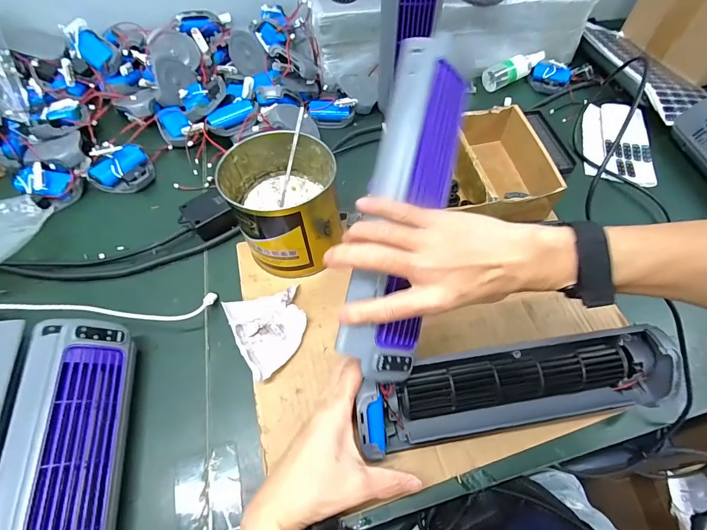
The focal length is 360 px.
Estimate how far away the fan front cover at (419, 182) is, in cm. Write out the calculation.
Edges: (443, 33), (369, 381)
Real size ≈ 30.2 cm
Apparent size = √((443 - 369)² + (381 - 33)²) = 356 px
Distance from the camera = focal length · real size / apparent size = 360 · 30.2 / 356 = 30.5 cm
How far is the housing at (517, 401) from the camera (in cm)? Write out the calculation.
Edges: (355, 420), (679, 354)
Real size ≈ 32.4 cm
Apparent size = √((679 - 355)² + (420 - 354)²) = 331 px
Distance from the camera = focal length · real size / apparent size = 360 · 32.4 / 331 = 35.2 cm
